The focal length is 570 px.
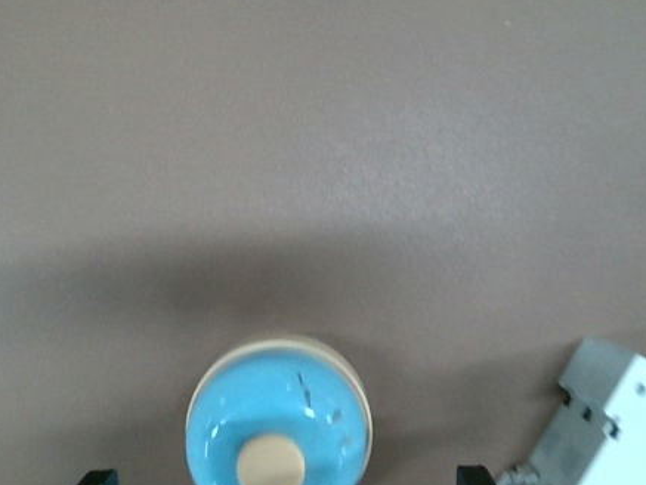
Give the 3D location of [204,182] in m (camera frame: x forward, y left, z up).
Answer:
(0.201, 0.041, 0.021)

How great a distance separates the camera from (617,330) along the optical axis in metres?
0.202

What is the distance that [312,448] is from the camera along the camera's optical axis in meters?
0.167

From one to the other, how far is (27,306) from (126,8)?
110 mm

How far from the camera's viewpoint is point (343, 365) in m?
0.195

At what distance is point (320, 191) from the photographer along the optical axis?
20.1 centimetres

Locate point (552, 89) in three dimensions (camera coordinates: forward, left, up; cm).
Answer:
(20.1, -8.0, 5.3)

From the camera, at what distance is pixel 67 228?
202 mm

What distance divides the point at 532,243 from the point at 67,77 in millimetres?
173

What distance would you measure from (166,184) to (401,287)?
0.090m

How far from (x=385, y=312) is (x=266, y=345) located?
0.141 ft

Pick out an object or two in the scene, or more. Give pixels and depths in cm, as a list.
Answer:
- white breaker (640,467): 16.8 cm

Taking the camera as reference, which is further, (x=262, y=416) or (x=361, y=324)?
(x=361, y=324)

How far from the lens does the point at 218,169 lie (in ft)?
0.660

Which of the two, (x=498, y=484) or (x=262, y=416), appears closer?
(x=262, y=416)

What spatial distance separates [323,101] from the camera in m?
0.201

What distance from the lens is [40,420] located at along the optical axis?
0.203 meters
